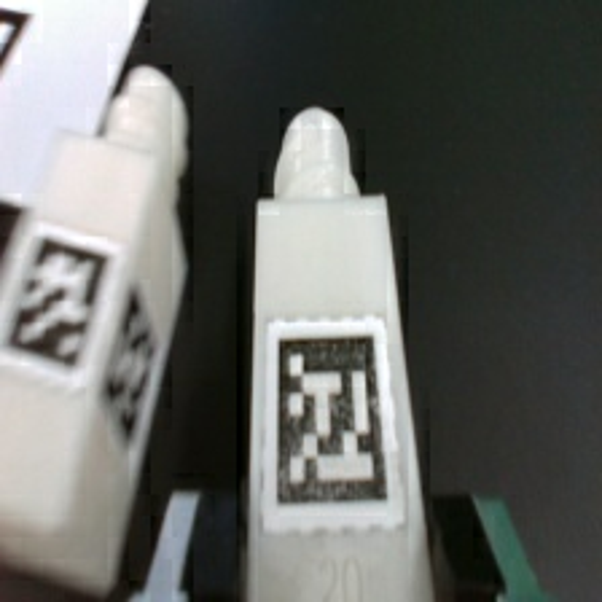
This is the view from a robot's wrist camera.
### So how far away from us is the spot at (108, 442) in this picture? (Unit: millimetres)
I'd estimate 106 mm.

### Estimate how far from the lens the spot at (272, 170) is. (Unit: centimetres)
16.2 cm.

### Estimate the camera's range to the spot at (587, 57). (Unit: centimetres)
Roughly 18.8 cm.

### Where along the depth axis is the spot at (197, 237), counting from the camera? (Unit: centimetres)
15.1 cm.

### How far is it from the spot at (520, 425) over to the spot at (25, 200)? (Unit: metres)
Close to 0.174 m.

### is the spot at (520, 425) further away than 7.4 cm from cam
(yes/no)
Yes

